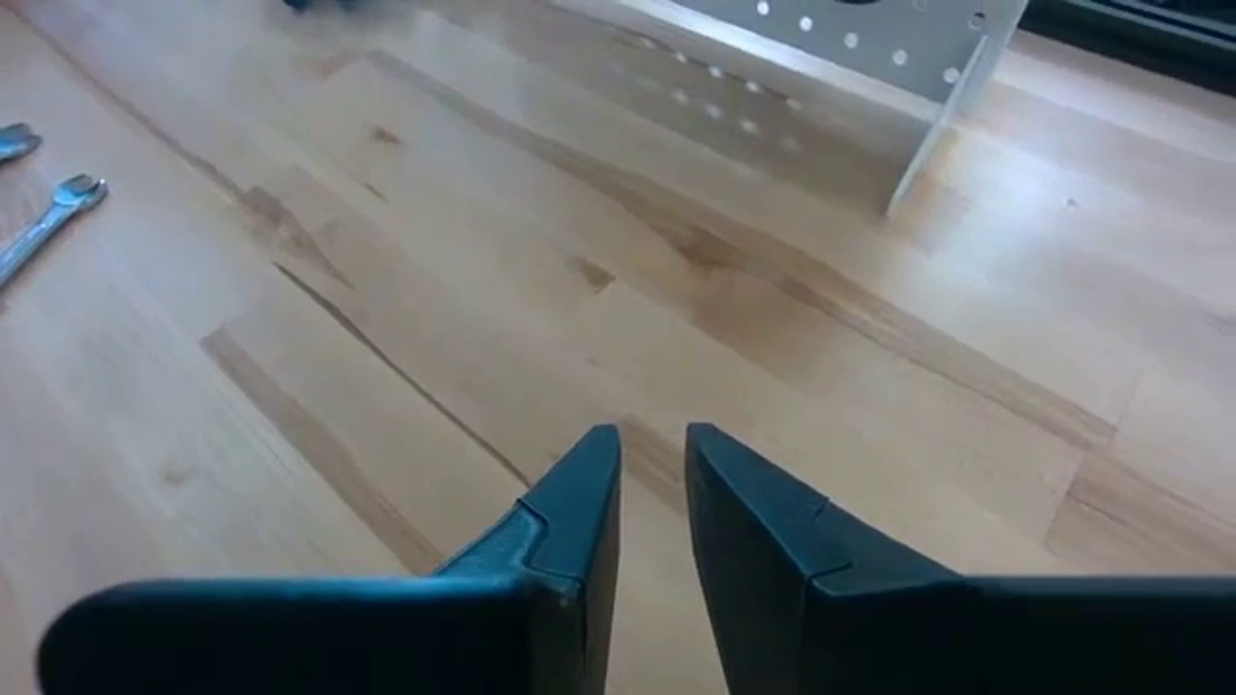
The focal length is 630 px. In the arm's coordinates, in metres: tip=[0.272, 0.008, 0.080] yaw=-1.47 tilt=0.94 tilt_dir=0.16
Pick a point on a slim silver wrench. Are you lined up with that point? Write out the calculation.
Slim silver wrench: pixel (80, 194)
Spot straight below the gripper: (675, 581)
Error right in the image ~ -0.279 m
Error up in the image ~ 0.179 m
Image right, in the arm's axes = (cos(yaw), sin(yaw)) = (cos(-1.47), sin(-1.47)) = (0.101, -0.995)
Image up, in the arm's axes = (-sin(yaw), cos(yaw)) = (0.995, 0.101)
Move = error right * image right + error up * image up = -0.279 * (0.101, -0.995) + 0.179 * (0.995, 0.101) = (0.150, 0.296) m
Goal = tip + move = (0.272, 0.008) + (0.150, 0.296) = (0.422, 0.304) m
Length of the move = sqrt(0.150**2 + 0.296**2) = 0.332 m
Lined up (within 0.02 m)? 0.332 >= 0.02, so no
